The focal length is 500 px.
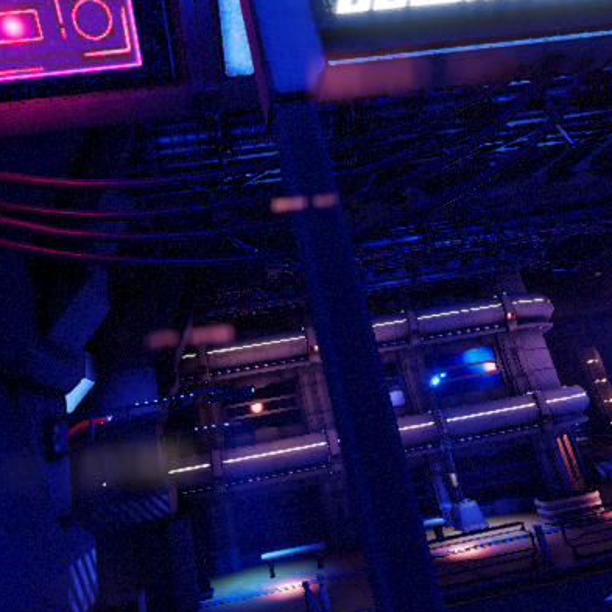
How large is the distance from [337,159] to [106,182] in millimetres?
5520

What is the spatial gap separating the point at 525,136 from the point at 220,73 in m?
7.19

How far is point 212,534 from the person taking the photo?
71.5 ft

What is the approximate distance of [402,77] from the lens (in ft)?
18.1

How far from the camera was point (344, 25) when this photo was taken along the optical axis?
2312mm

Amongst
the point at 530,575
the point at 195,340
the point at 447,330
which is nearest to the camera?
the point at 530,575

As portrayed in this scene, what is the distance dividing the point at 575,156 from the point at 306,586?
606 inches

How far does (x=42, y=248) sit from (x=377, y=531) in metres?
4.06

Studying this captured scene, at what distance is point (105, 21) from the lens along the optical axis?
4.43m

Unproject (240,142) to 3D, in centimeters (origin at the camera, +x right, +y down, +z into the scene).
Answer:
(-123, -305, 888)

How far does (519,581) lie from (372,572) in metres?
16.2

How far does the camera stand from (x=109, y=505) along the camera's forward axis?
17504mm

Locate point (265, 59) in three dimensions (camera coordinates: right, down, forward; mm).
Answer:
(-190, -1133, 2174)

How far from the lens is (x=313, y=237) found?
2025 millimetres

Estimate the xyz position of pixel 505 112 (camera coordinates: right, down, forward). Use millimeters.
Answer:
(2125, -2117, 5458)

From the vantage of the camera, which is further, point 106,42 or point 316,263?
point 106,42

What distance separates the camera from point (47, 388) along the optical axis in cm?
765

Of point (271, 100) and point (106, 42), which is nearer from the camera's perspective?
point (271, 100)

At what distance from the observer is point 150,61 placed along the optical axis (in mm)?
4710

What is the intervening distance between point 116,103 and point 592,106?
31.5ft

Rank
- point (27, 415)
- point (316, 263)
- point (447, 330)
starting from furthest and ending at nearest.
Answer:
point (447, 330)
point (27, 415)
point (316, 263)

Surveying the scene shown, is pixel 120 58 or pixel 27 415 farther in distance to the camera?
pixel 27 415

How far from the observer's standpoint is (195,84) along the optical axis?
4855mm
